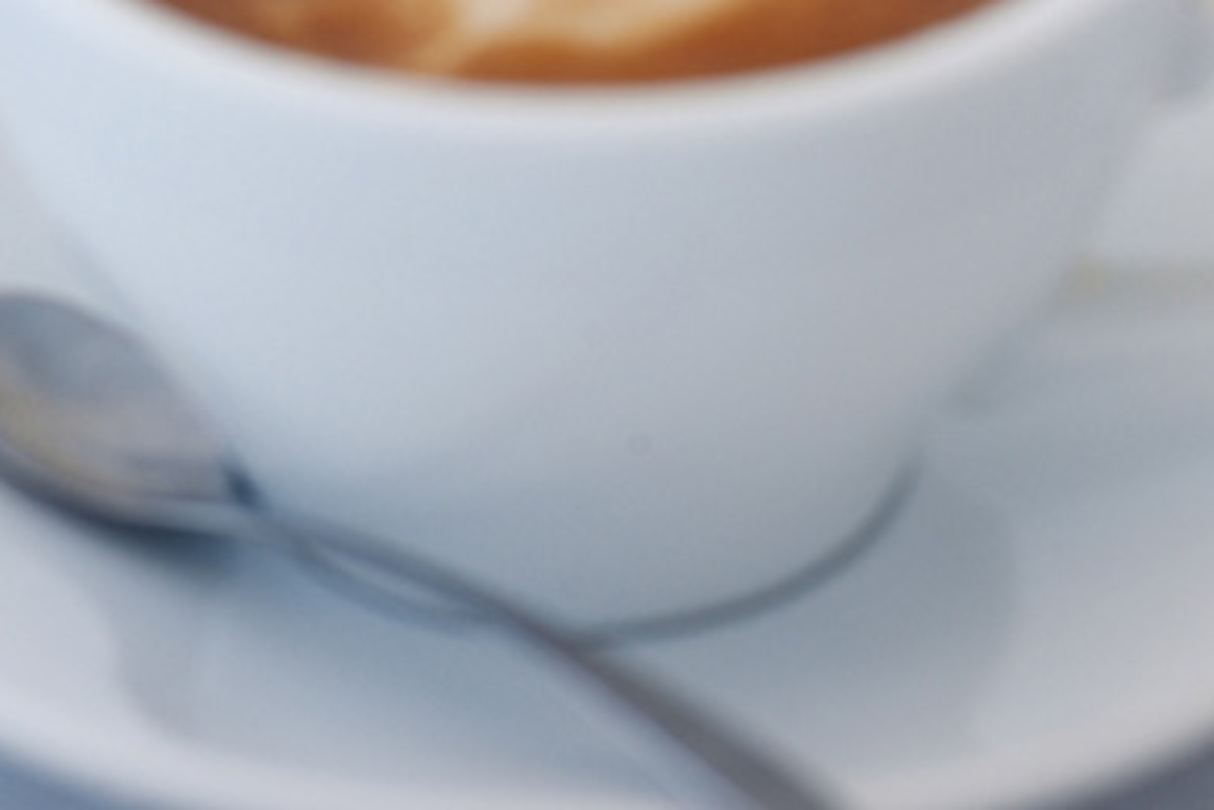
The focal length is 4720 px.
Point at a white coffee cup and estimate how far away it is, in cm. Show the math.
Pixel: (580, 220)
Opposite edges: (26, 173), (1134, 136)
Size in pixels = sqrt((1134 - 26)^2 + (173 - 136)^2) = 1109 px
Actual size ≈ 8.0 cm
Distance = focal length * actual size / size in pixels = 4720 * 8.0 / 1109 = 34.0 cm
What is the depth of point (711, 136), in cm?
32.4
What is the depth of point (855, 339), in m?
0.34
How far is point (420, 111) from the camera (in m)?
0.33
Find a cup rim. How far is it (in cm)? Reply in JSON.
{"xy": [577, 104], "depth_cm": 32.8}
